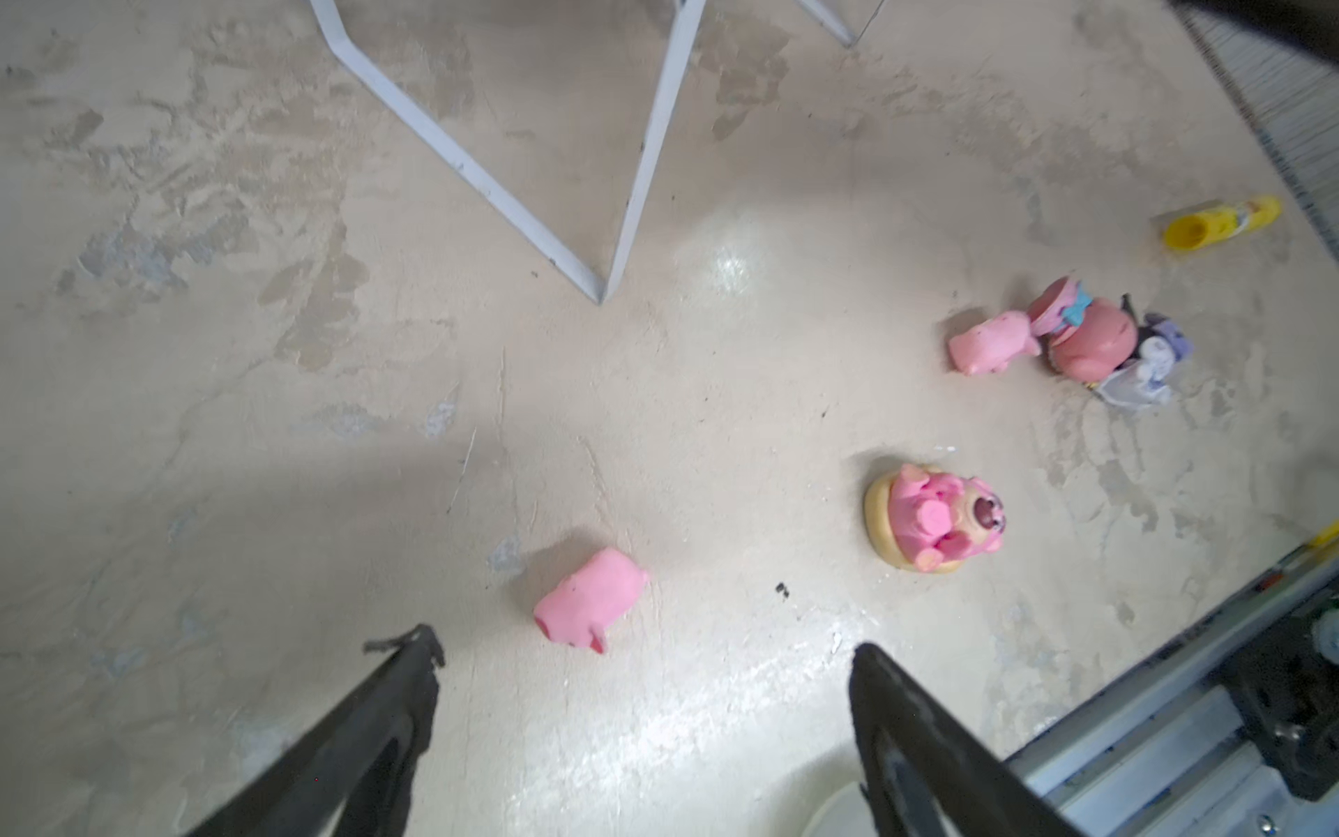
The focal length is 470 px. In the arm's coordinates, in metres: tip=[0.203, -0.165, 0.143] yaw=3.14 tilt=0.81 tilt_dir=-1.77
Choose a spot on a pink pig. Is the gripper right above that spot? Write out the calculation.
Pink pig: pixel (590, 598)
Going straight down, the gripper lands at: (587, 623)
Error right in the picture: about 0.000 m
Error up in the picture: about 0.008 m
Picture right, in the arm's axes = (cos(yaw), sin(yaw)) = (cos(3.14), sin(3.14)) = (-1.000, 0.002)
Picture up, in the arm's axes = (-sin(yaw), cos(yaw)) = (-0.002, -1.000)
Move = error right * picture right + error up * picture up = 0.000 * (-1.000, 0.002) + 0.008 * (-0.002, -1.000) = (0.000, -0.008) m
Goal = tip + move = (0.203, -0.165) + (0.000, -0.008) = (0.203, -0.173) m
Distance to move = sqrt(0.000^2 + (-0.008)^2) = 0.008 m
Lined up (within 0.02 m)? 0.008 < 0.02, so yes
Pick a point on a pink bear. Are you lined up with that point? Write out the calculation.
Pink bear: pixel (935, 518)
Going straight down, the gripper lands at: (587, 623)
Error right in the picture: about 0.168 m
Error up in the picture: about 0.039 m
Picture right, in the arm's axes = (cos(yaw), sin(yaw)) = (cos(3.14), sin(3.14)) = (-1.000, 0.002)
Picture up, in the arm's axes = (-sin(yaw), cos(yaw)) = (-0.002, -1.000)
Move = error right * picture right + error up * picture up = 0.168 * (-1.000, 0.002) + 0.039 * (-0.002, -1.000) = (-0.168, -0.039) m
Goal = tip + move = (0.203, -0.165) + (-0.168, -0.039) = (0.035, -0.204) m
Distance to move = sqrt((-0.168)^2 + (-0.039)^2) = 0.172 m
Lined up (within 0.02 m)? 0.172 >= 0.02, so no
